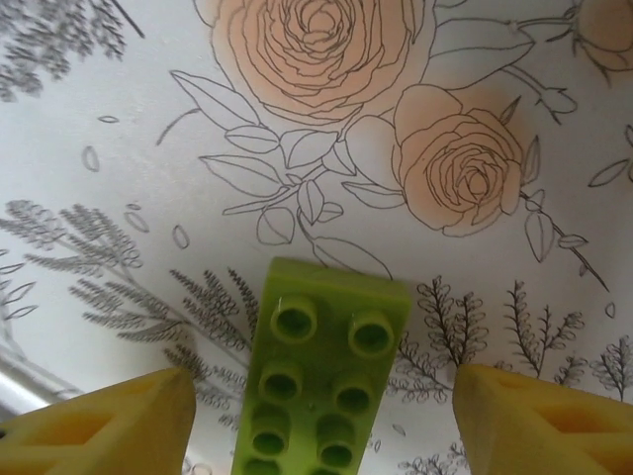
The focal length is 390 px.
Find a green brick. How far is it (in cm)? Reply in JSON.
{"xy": [326, 346], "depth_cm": 8.4}
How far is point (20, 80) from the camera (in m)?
0.077
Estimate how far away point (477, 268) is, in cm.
8.8
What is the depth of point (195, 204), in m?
0.085
